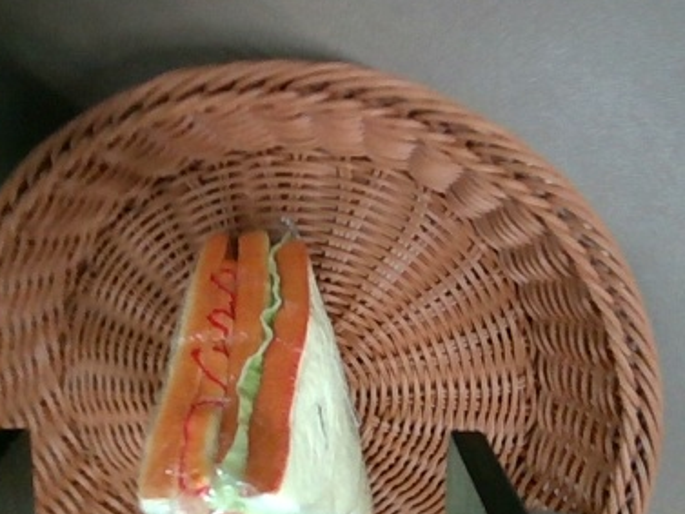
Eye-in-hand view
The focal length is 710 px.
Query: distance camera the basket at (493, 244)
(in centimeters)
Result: 29.9 cm
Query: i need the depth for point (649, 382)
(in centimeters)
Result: 27.3 cm
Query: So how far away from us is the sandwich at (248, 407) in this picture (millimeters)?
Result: 232 mm
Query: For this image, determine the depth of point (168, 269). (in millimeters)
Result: 310 mm
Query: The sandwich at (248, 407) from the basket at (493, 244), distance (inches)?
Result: 5.0 in
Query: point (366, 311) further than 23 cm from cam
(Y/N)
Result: Y
